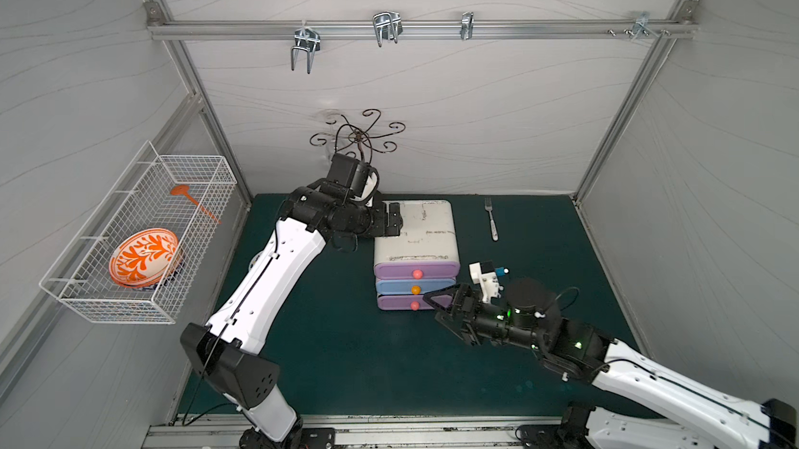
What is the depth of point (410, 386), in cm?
83.7
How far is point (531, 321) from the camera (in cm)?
51.5
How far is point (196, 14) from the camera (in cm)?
81.4
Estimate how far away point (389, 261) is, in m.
0.794
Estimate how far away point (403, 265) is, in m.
0.797
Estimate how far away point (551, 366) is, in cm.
51.7
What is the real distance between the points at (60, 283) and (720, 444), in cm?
96.0
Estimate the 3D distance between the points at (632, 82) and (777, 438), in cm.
84.3
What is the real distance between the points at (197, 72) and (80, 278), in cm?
58.5
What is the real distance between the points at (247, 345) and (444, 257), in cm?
47.3
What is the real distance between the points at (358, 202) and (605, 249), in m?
0.920
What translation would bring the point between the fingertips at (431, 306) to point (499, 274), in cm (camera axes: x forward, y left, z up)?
-1.6, -12.6, 6.3
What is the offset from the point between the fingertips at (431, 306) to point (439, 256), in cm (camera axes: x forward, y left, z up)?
12.2, -2.9, 8.7
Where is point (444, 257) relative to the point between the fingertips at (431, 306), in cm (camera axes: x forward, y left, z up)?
12.2, -4.0, 8.5
